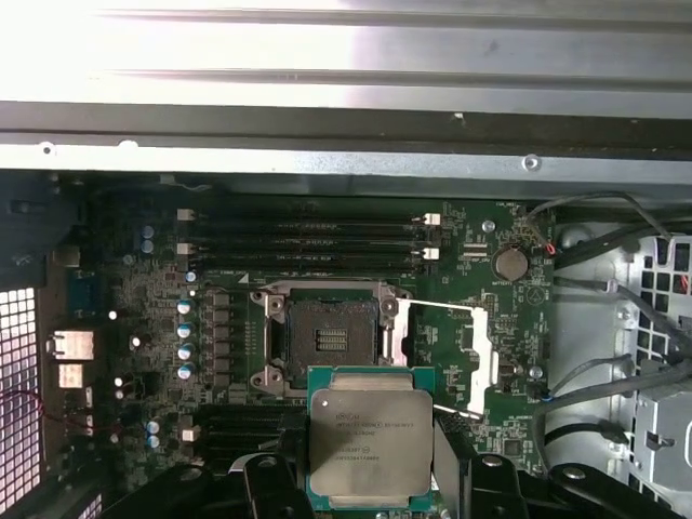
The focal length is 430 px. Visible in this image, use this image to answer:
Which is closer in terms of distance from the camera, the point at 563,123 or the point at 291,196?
the point at 563,123

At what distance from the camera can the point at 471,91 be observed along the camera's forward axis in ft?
0.956

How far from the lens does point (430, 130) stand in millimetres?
122

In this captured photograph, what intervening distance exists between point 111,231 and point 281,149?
0.199 meters

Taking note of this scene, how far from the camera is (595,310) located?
29.5 cm

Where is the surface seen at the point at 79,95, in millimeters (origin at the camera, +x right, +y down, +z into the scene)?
(-178, -113, 283)

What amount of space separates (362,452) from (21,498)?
0.206 meters

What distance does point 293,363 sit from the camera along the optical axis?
0.898 feet

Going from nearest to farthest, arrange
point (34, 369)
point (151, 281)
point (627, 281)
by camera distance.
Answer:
point (34, 369) → point (151, 281) → point (627, 281)

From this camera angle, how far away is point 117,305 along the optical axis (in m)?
0.273

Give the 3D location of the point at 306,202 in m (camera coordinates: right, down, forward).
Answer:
(-0.025, -0.039, 0.271)

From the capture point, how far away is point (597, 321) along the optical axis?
0.295m

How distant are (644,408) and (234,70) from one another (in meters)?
0.308

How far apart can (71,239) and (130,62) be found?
0.416ft

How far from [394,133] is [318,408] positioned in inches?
3.57

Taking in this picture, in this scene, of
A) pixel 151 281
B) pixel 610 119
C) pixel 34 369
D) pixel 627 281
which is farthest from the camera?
pixel 627 281

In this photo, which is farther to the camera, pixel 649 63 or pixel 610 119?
pixel 649 63

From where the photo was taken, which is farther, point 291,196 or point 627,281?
point 627,281

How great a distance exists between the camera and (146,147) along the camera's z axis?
12.1 centimetres

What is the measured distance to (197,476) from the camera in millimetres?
100

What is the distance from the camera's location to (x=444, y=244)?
0.275 metres

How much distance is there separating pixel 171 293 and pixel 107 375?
0.218 ft

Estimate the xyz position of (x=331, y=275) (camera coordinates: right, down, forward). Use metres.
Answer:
(-0.009, 0.007, 0.273)
